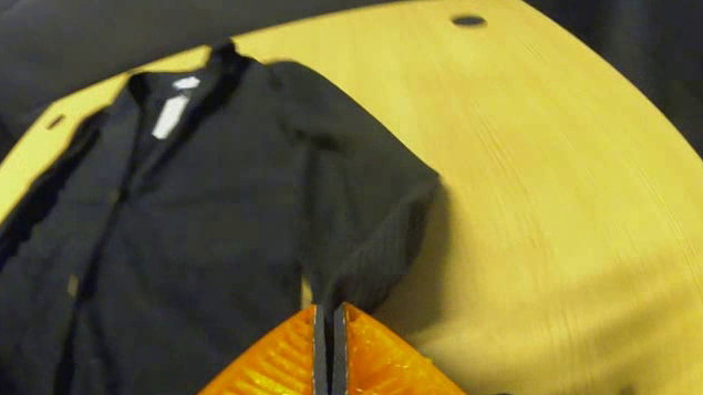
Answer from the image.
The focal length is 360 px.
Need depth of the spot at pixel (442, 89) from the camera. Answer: approximately 0.360 m
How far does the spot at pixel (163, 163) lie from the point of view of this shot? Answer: approximately 0.363 m
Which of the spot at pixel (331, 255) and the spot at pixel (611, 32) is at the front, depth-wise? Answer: the spot at pixel (331, 255)
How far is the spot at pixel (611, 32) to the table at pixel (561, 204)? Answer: approximately 0.706 m
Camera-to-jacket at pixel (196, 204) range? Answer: approximately 0.312 m
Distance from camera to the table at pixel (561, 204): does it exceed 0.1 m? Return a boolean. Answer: true
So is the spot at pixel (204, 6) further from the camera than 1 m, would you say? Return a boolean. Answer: false
